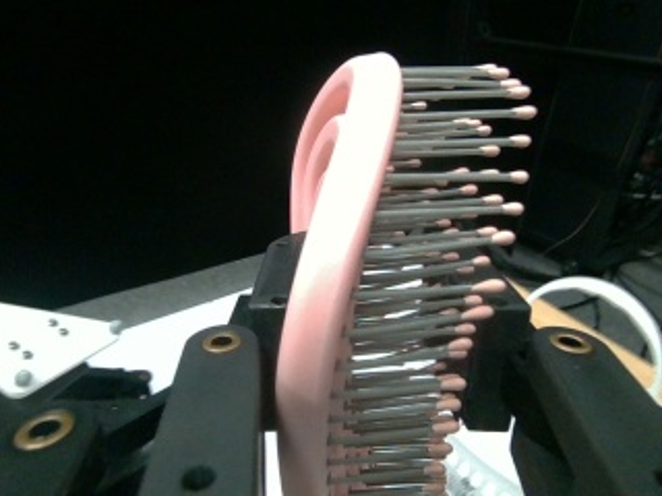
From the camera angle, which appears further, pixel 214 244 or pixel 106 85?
pixel 214 244

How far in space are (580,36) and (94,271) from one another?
161.0cm

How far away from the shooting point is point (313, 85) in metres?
1.30

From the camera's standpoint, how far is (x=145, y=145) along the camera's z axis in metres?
1.14

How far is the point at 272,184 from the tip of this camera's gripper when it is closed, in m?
1.33

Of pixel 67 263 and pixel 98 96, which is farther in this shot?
pixel 67 263

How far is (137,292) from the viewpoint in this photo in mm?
1389

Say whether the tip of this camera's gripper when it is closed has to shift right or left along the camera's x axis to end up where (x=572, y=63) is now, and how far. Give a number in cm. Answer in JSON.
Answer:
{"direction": "right", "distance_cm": 56.7}

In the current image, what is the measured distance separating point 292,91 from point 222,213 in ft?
1.37

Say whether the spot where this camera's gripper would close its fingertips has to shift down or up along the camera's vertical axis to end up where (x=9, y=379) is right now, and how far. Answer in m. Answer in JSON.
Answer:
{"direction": "down", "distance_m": 0.051}

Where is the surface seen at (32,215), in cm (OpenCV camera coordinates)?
(-73.6, -7.9, 108.8)

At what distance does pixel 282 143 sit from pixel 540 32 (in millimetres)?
932

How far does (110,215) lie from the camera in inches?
46.99

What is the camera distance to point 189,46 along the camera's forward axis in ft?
3.53

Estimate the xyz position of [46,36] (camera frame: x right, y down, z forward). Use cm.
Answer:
(-59.1, -44.1, 91.6)

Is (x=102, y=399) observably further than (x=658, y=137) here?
No

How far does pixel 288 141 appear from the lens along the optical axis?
4.432 ft

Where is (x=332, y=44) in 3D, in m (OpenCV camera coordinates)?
(0.002, -0.574, 1.261)

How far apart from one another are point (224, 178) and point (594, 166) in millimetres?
1107

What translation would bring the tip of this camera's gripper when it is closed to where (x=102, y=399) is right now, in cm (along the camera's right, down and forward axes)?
(-14.0, 8.2, 14.5)

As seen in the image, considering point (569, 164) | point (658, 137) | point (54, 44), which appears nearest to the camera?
point (54, 44)

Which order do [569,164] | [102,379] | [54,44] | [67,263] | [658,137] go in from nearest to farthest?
[102,379] → [54,44] → [67,263] → [569,164] → [658,137]

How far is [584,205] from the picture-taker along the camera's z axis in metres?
1.43

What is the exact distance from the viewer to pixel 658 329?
1.42 m

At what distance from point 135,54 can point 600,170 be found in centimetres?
131.7

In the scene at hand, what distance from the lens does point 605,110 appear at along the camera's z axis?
4.200 feet

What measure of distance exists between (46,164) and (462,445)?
1.13 metres
